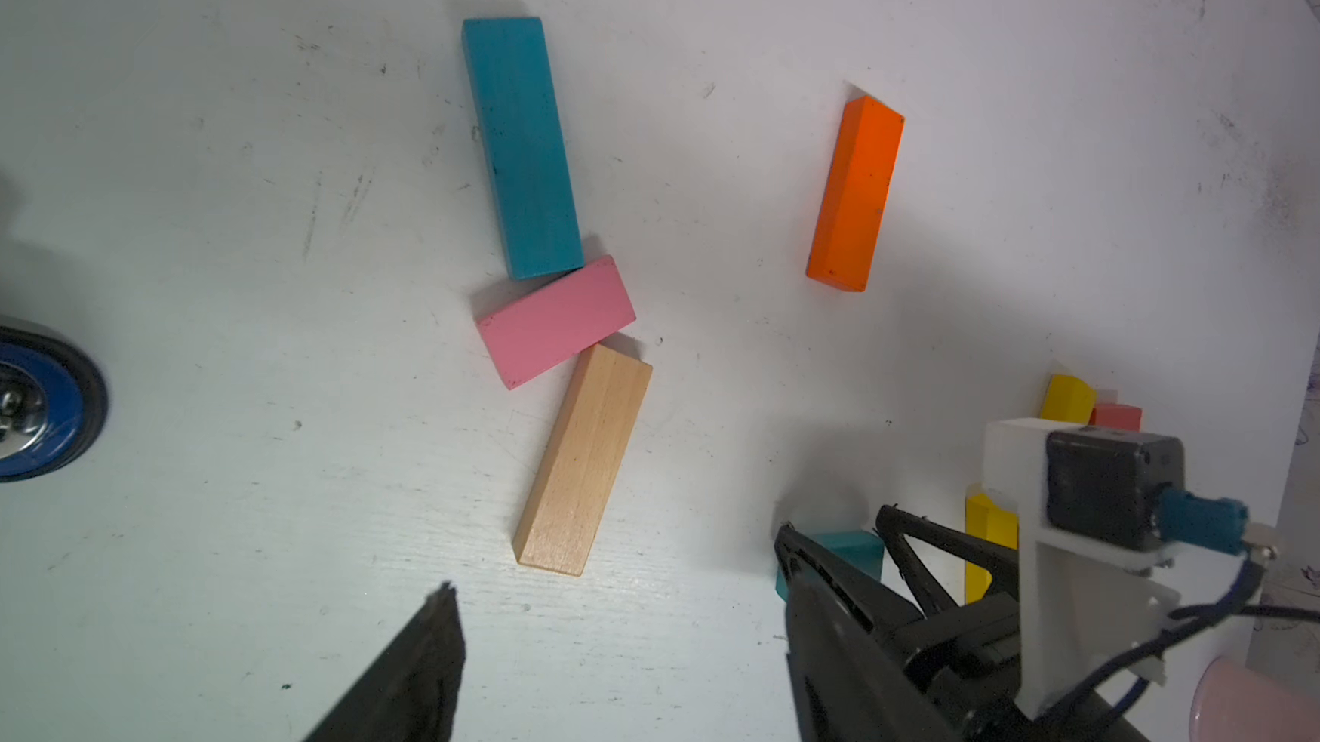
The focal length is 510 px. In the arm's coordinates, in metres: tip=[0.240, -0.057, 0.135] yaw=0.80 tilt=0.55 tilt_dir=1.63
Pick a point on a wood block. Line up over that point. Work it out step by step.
Wood block: pixel (583, 457)
Going straight down, the gripper lands at: (519, 432)
Offset right in the picture ~ 0.023 m
Offset up in the picture ~ -0.008 m
Picture right, in the arm's axes = (cos(yaw), sin(yaw)) = (cos(0.80), sin(0.80)) = (0.697, 0.717)
Picture up, in the arm's axes = (-sin(yaw), cos(yaw)) = (-0.717, 0.697)
Move = offset right * picture right + offset up * picture up = 0.023 * (0.697, 0.717) + (-0.008) * (-0.717, 0.697) = (0.022, 0.011) m
Goal = tip + move = (0.240, -0.057) + (0.022, 0.011) = (0.262, -0.046) m
Length of the move = sqrt(0.022**2 + 0.011**2) = 0.025 m
Already lined up (within 0.02 m)? 0.025 >= 0.02, so no
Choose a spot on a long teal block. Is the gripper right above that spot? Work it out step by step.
Long teal block: pixel (519, 149)
Going straight down, the gripper lands at: (519, 432)
Offset right in the picture ~ 0.000 m
Offset up in the picture ~ 0.106 m
Picture right, in the arm's axes = (cos(yaw), sin(yaw)) = (cos(0.80), sin(0.80)) = (0.697, 0.717)
Picture up, in the arm's axes = (-sin(yaw), cos(yaw)) = (-0.717, 0.697)
Move = offset right * picture right + offset up * picture up = 0.000 * (0.697, 0.717) + 0.106 * (-0.717, 0.697) = (-0.076, 0.074) m
Goal = tip + move = (0.240, -0.057) + (-0.076, 0.074) = (0.164, 0.017) m
Length of the move = sqrt((-0.076)**2 + 0.074**2) = 0.106 m
Lined up (within 0.02 m)? 0.106 >= 0.02, so no
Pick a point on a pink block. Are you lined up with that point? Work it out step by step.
Pink block: pixel (557, 318)
Going straight down, the gripper lands at: (519, 432)
Offset right in the picture ~ 0.013 m
Offset up in the picture ~ 0.045 m
Picture right, in the arm's axes = (cos(yaw), sin(yaw)) = (cos(0.80), sin(0.80)) = (0.697, 0.717)
Picture up, in the arm's axes = (-sin(yaw), cos(yaw)) = (-0.717, 0.697)
Move = offset right * picture right + offset up * picture up = 0.013 * (0.697, 0.717) + 0.045 * (-0.717, 0.697) = (-0.023, 0.041) m
Goal = tip + move = (0.240, -0.057) + (-0.023, 0.041) = (0.217, -0.016) m
Length of the move = sqrt((-0.023)**2 + 0.041**2) = 0.047 m
Lined up (within 0.02 m)? 0.047 >= 0.02, so no
